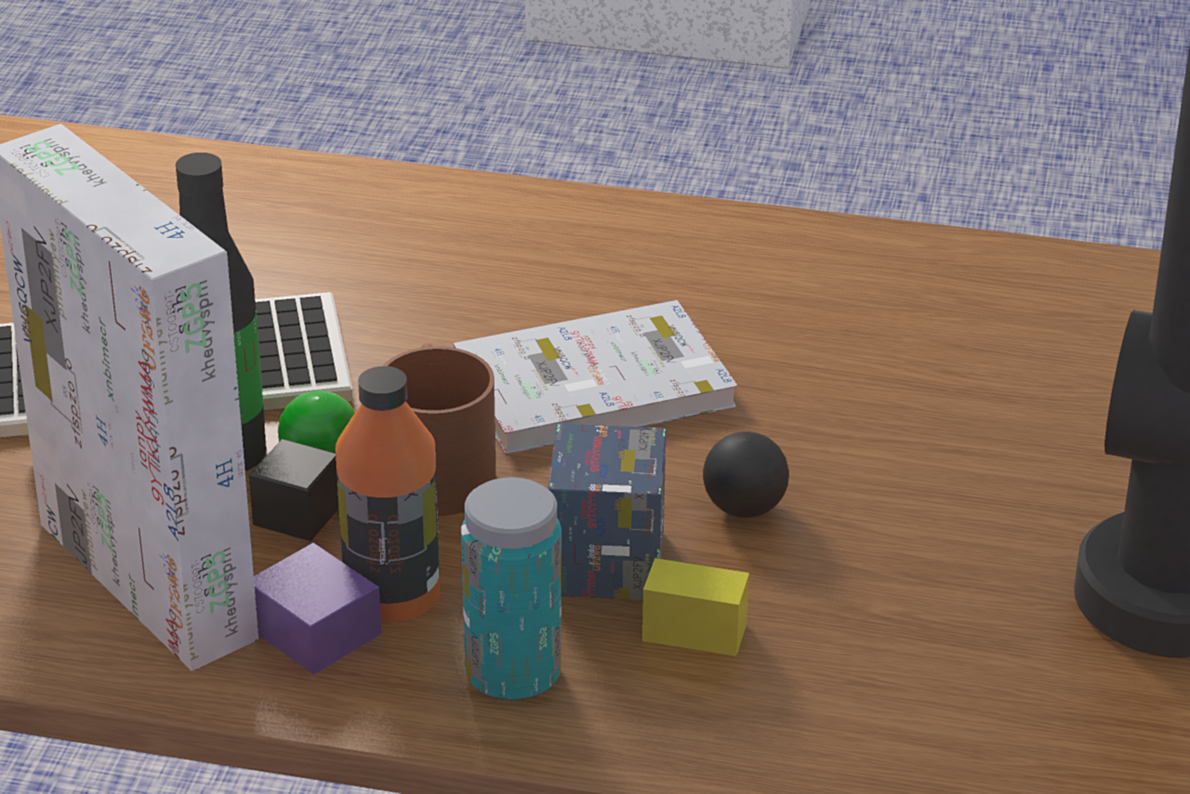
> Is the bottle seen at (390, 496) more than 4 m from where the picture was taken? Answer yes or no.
No
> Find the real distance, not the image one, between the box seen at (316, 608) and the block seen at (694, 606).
0.24 m
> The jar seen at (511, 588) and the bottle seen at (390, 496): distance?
0.11 m
